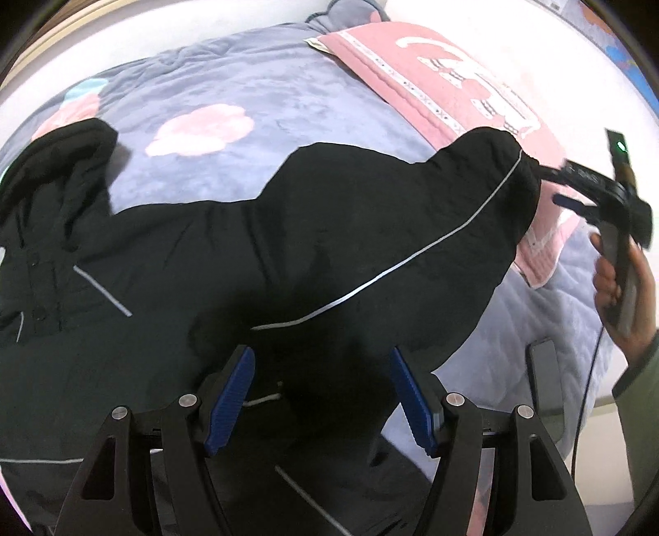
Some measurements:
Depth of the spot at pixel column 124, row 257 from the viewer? 7.5 inches
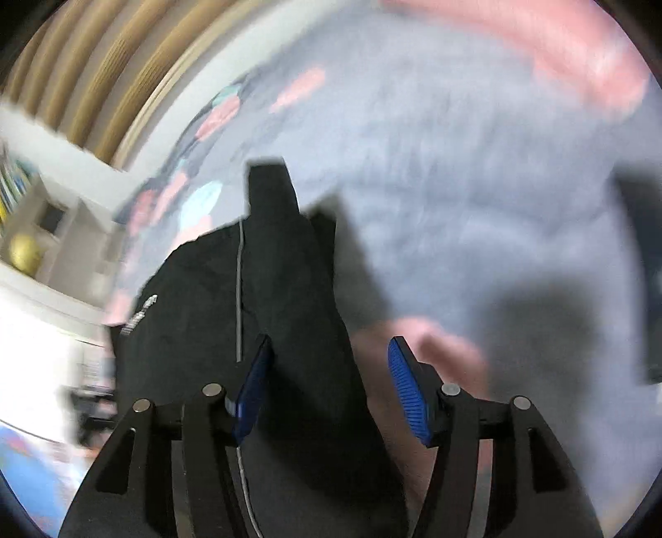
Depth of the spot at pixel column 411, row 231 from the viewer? 8.2 inches
